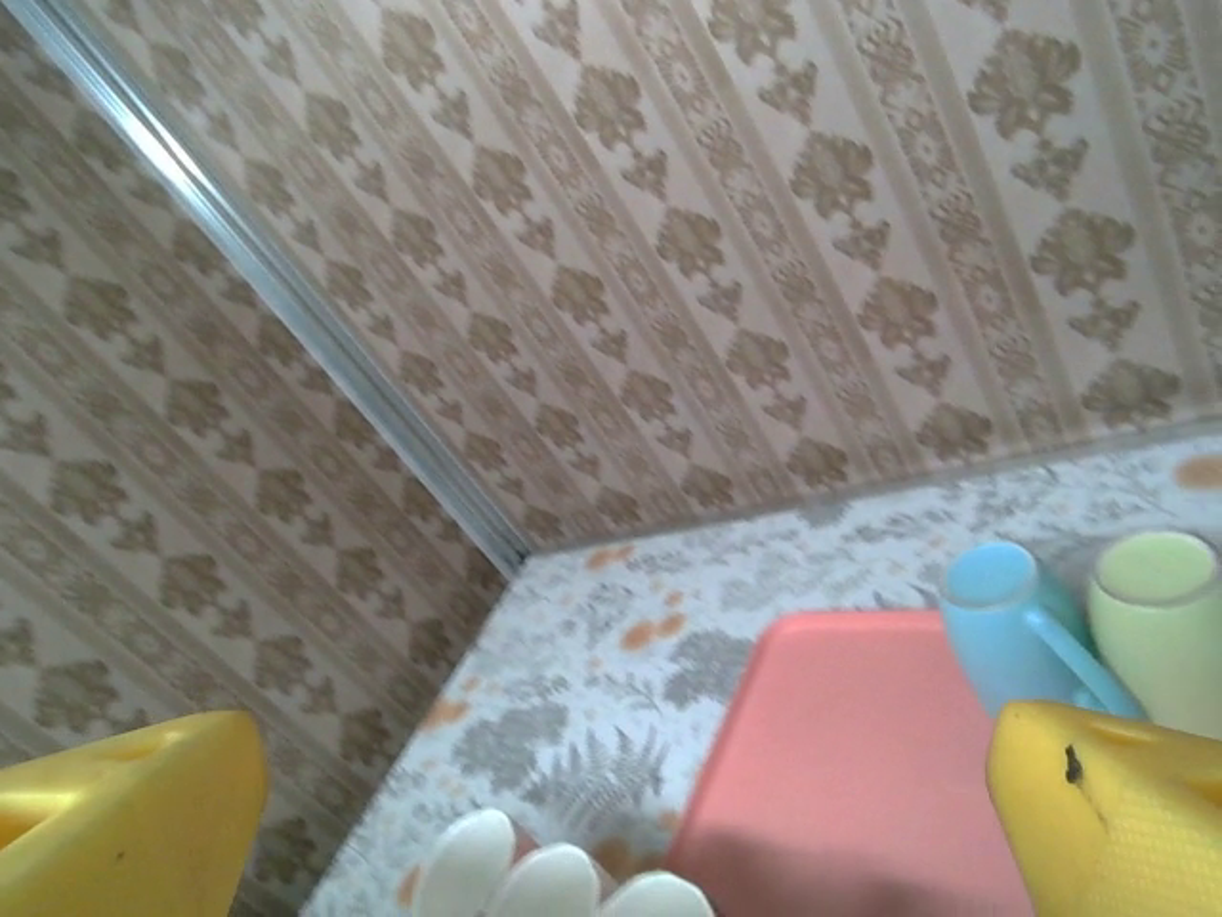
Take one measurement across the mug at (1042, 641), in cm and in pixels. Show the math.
True size ≈ 7.2 cm
Edge pixels: (975, 685), (1081, 617)
Size in pixels = √((1081 - 975)² + (685 - 617)²) = 126 px
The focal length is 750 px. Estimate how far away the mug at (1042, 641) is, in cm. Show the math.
Distance from the camera = focal length × true size / size in pixels = 750 × 7.2 / 126 = 42.9 cm
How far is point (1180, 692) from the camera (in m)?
0.381
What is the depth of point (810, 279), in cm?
65.6
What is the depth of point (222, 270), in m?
0.875
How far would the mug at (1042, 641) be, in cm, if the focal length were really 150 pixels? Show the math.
Distance from the camera = focal length × true size / size in pixels = 150 × 7.2 / 126 = 8.6 cm
